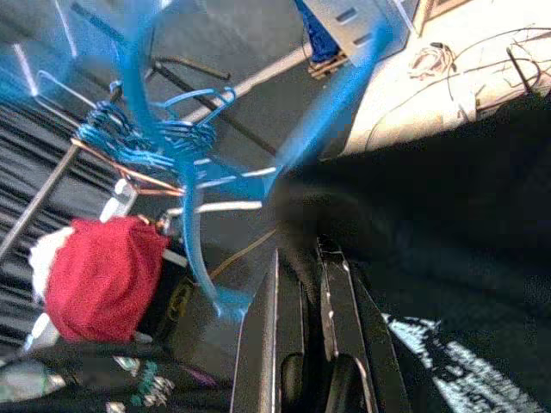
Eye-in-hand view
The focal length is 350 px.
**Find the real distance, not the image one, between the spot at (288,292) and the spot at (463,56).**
Roughly 1.097 m.

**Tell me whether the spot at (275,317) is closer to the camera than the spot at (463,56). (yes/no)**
yes

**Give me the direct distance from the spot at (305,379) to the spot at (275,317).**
roughly 0.013 m

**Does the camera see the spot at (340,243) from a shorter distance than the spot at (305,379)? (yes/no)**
no

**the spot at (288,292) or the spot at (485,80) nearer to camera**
The spot at (288,292) is closer to the camera.

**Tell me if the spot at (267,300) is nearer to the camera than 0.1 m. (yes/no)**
yes

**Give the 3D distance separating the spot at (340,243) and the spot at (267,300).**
My estimate is 0.029 m.

